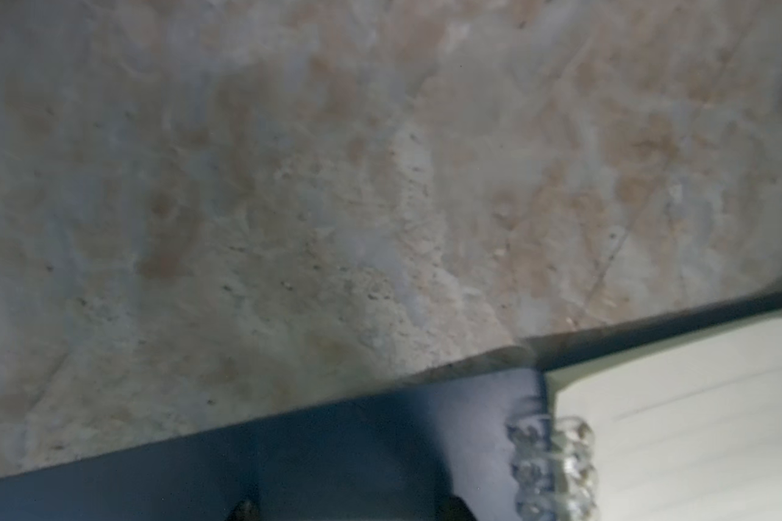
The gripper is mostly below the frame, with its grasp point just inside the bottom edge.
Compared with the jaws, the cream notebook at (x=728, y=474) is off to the right.
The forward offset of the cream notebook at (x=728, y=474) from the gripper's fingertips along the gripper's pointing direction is 0.7 cm.
